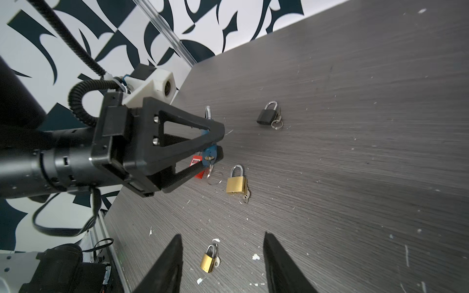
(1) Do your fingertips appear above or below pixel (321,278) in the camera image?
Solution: above
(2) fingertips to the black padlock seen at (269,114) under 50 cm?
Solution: yes
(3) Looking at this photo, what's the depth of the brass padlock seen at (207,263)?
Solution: 25.8 cm
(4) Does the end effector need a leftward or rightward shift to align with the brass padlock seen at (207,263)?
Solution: left
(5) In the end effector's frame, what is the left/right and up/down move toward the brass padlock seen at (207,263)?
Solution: 2.3 cm left, 18.0 cm down
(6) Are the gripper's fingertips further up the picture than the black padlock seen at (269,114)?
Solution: no
